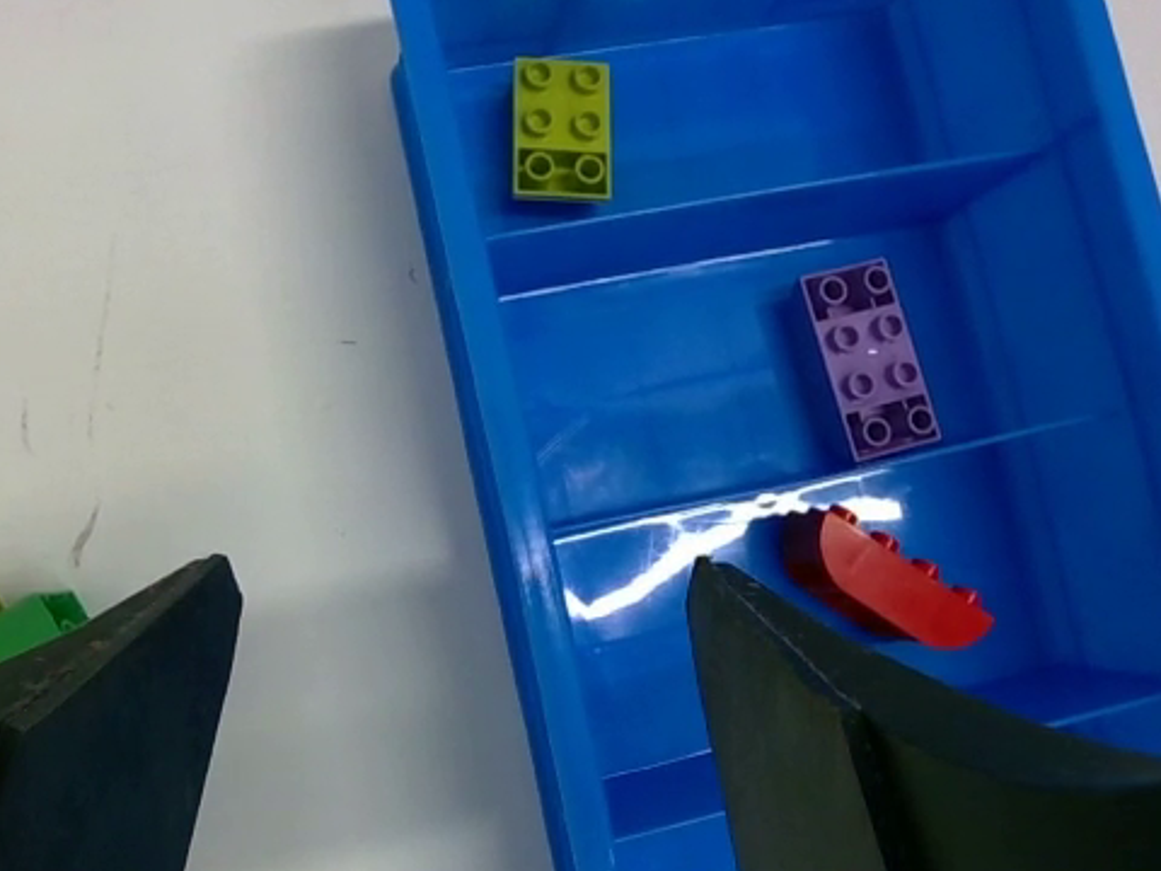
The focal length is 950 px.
### In a horizontally mirrored copy of this shot, the purple lego at (850, 303) sits on which side of the green brick at (35, 620), right or left?
left

### If this shot were printed on clear film and looked at from the front, would the red lego at (850, 564) appear on the right or left of the yellow-green lego at (559, 93)?
right

### If we want the yellow-green lego at (559, 93) and the purple lego at (850, 303) less likely to touch, which way should the yellow-green lego at (559, 93) be nudged sideways in the picture, right or left?
left

### If the camera pans left, will the green brick at (35, 620) drift toward the middle of the frame?
yes

